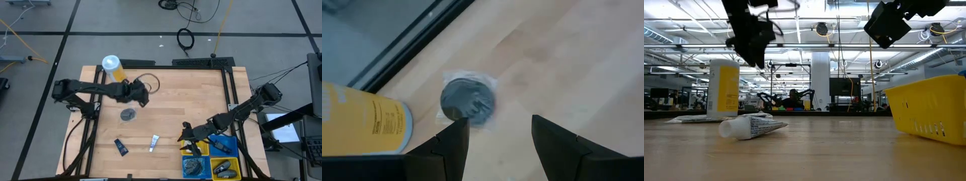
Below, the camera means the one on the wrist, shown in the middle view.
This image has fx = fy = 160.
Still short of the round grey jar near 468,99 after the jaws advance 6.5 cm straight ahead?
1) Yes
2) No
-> 1
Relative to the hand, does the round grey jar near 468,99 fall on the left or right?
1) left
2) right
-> 1
